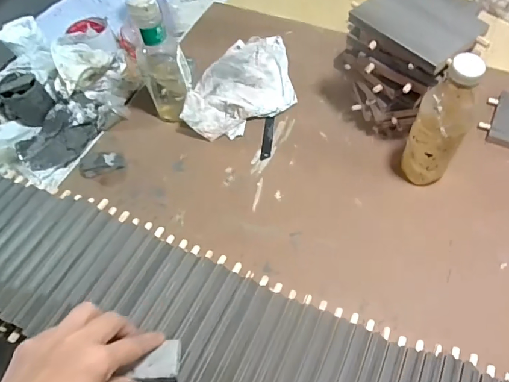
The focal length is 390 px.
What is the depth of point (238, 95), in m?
0.686
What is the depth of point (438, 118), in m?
0.508
